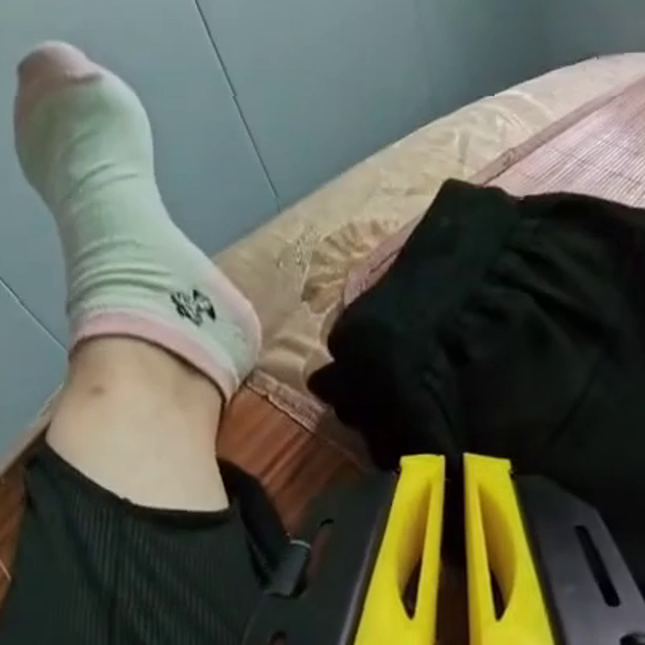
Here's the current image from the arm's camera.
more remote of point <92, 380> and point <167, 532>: point <92, 380>
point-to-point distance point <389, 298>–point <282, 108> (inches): 43
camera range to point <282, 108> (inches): 46
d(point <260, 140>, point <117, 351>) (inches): 41
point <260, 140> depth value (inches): 46
